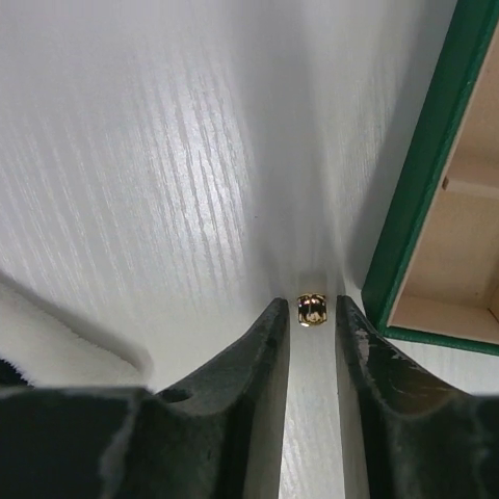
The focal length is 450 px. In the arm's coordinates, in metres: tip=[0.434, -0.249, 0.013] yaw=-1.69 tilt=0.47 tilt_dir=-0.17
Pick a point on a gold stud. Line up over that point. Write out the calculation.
Gold stud: at (311, 301)
Spot straight below the gripper: (311, 306)
Error right in the picture ≈ 0.000 m
Error up in the picture ≈ 0.003 m
Picture right, in the arm's axes = (cos(yaw), sin(yaw)) = (cos(-1.69), sin(-1.69)) = (-0.119, -0.993)
Picture up, in the arm's axes = (-sin(yaw), cos(yaw)) = (0.993, -0.119)
Move = error right * picture right + error up * picture up = 0.000 * (-0.119, -0.993) + 0.003 * (0.993, -0.119) = (0.003, 0.000) m
Target = tip + move = (0.434, -0.249) + (0.003, 0.000) = (0.437, -0.249) m
Distance to move = sqrt(0.003^2 + 0.000^2) = 0.003 m
Already lined up (within 0.02 m)? 0.003 < 0.02, so yes
